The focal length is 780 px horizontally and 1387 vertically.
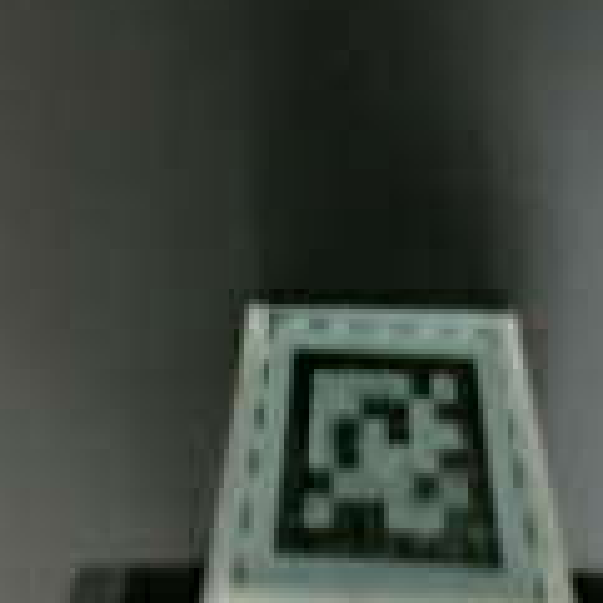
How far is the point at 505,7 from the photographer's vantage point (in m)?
0.091

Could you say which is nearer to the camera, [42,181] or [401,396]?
[401,396]

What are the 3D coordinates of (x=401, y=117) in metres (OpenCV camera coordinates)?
(0.012, -0.013, 0.095)

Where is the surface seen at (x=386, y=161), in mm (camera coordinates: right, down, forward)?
(11, -10, 97)

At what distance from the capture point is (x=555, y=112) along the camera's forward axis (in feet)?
0.308

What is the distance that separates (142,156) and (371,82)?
0.096ft

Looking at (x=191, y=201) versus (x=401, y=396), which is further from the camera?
(x=191, y=201)

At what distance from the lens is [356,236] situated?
0.100 meters

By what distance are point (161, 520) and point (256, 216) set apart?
30 mm

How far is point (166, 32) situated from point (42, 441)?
3.9cm

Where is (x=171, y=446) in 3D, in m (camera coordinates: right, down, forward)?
(-0.018, 0.011, 0.110)

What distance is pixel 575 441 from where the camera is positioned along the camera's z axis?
0.344ft

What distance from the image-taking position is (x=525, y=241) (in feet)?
0.323

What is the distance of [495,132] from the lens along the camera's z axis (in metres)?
0.095

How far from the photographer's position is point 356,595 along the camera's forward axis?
67 mm

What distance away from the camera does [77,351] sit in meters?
0.107

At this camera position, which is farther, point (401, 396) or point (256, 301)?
point (256, 301)

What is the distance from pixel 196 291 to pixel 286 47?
0.022 metres

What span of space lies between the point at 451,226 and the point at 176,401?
0.039 m

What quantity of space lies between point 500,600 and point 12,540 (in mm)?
76

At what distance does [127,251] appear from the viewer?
0.103 meters
